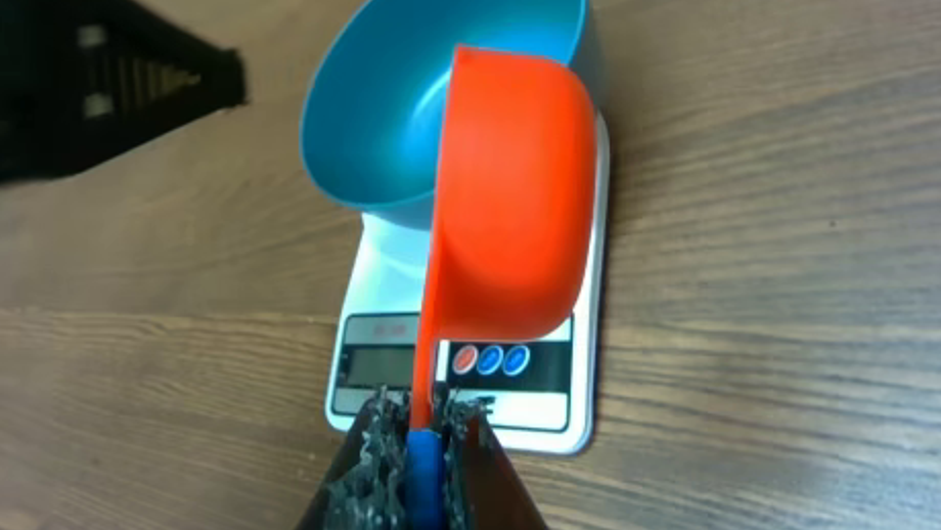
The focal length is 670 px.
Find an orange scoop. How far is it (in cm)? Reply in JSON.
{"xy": [516, 160], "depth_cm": 11.5}
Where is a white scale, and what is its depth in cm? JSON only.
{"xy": [534, 377], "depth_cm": 30.4}
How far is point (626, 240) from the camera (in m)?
0.334
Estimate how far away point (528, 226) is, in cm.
11.4
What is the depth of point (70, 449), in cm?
50.8
